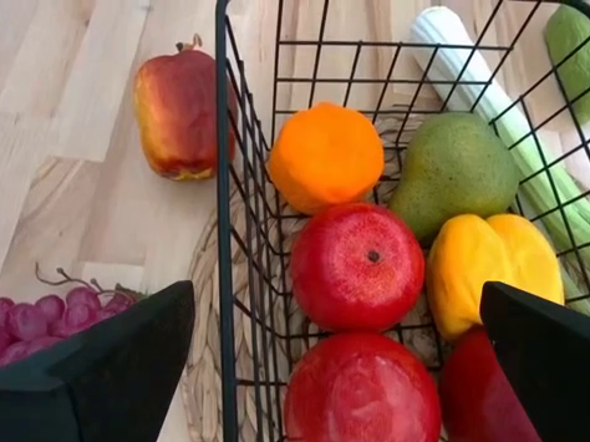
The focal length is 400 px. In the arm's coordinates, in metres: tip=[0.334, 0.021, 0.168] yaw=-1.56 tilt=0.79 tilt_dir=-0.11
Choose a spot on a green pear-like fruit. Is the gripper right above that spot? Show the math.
Green pear-like fruit: pixel (456, 173)
Going straight down, the gripper lands at: (291, 359)
Error right in the picture ~ 0.096 m
Error up in the picture ~ 0.106 m
Picture right, in the arm's axes = (cos(yaw), sin(yaw)) = (cos(-1.56), sin(-1.56)) = (0.011, -1.000)
Picture up, in the arm's axes = (-sin(yaw), cos(yaw)) = (1.000, 0.011)
Move = error right * picture right + error up * picture up = 0.096 * (0.011, -1.000) + 0.106 * (1.000, 0.011) = (0.107, -0.095) m
Target = tip + move = (0.334, 0.021) + (0.107, -0.095) = (0.441, -0.074) m
Distance to move = sqrt(0.107**2 + (-0.095)**2) = 0.143 m
Lined up (within 0.02 m)? 0.143 >= 0.02, so no
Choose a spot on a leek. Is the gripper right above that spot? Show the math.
Leek: pixel (496, 101)
Going straight down, the gripper lands at: (291, 359)
Error right in the picture ~ 0.151 m
Error up in the picture ~ 0.186 m
Picture right, in the arm's axes = (cos(yaw), sin(yaw)) = (cos(-1.56), sin(-1.56)) = (0.011, -1.000)
Picture up, in the arm's axes = (-sin(yaw), cos(yaw)) = (1.000, 0.011)
Move = error right * picture right + error up * picture up = 0.151 * (0.011, -1.000) + 0.186 * (1.000, 0.011) = (0.188, -0.149) m
Target = tip + move = (0.334, 0.021) + (0.188, -0.149) = (0.522, -0.128) m
Distance to move = sqrt(0.188**2 + (-0.149)**2) = 0.240 m
Lined up (within 0.02 m)? 0.240 >= 0.02, so no
